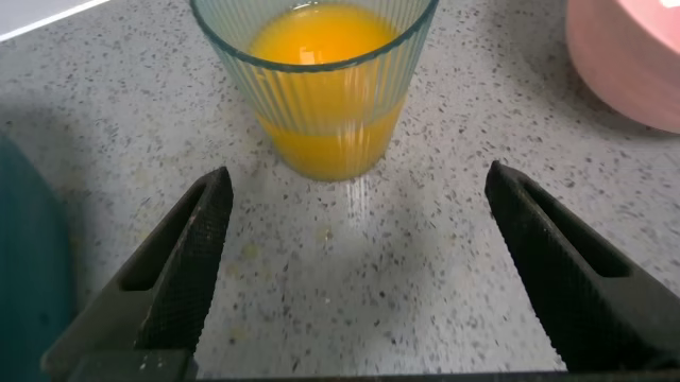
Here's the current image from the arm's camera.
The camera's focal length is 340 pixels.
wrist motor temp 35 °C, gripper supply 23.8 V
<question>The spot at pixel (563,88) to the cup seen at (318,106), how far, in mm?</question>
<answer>Approximately 179 millimeters.</answer>
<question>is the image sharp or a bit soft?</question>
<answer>a bit soft and grainy</answer>
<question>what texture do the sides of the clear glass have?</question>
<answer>The sides have fine vertical ribs.</answer>
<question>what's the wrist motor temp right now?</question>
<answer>35 °C</answer>
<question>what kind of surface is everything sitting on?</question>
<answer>a grey speckled countertop</answer>
